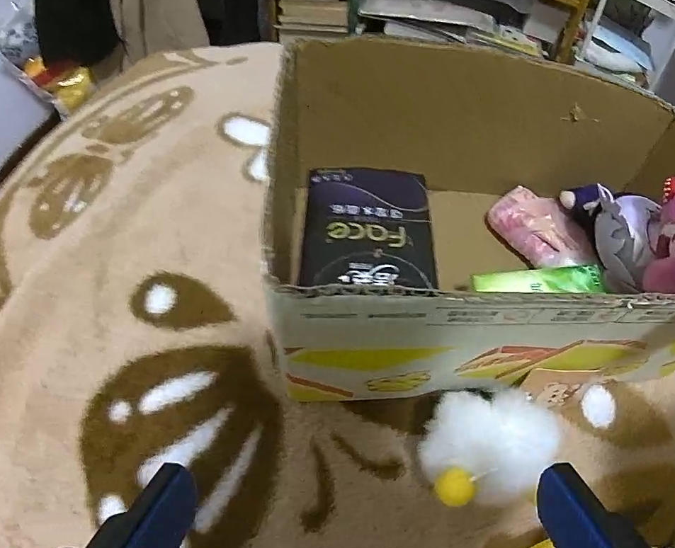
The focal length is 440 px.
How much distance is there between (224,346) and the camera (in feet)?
0.718

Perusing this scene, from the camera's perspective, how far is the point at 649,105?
20.8cm

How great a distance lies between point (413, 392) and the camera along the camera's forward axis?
7.84 inches

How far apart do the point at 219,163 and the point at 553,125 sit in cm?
21.9

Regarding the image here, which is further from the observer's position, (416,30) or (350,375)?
(416,30)

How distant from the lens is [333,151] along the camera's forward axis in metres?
0.254

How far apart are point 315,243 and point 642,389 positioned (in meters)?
0.223

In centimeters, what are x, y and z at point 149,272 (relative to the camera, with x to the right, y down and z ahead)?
(-11.0, -0.4, 24.0)

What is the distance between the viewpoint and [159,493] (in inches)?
3.36

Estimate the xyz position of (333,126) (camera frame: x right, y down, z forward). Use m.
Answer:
(-0.003, -0.083, 0.237)

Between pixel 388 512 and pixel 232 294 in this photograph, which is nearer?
pixel 388 512

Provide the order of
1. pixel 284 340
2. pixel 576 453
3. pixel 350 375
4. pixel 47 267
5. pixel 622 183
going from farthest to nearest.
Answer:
pixel 622 183, pixel 47 267, pixel 576 453, pixel 350 375, pixel 284 340

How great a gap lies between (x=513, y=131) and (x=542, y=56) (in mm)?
845

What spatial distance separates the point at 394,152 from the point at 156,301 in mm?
161

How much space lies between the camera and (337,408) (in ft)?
0.682

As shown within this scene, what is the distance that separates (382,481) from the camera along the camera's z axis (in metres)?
0.188

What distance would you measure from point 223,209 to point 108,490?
177 mm

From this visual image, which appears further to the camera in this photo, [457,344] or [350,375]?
[350,375]

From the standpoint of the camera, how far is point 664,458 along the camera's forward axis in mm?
191

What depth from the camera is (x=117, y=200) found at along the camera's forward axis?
0.884 feet

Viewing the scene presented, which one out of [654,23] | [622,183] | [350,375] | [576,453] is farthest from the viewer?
[654,23]

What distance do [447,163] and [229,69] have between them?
271mm

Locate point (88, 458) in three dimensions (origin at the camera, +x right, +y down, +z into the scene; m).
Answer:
(-0.130, 0.088, 0.183)
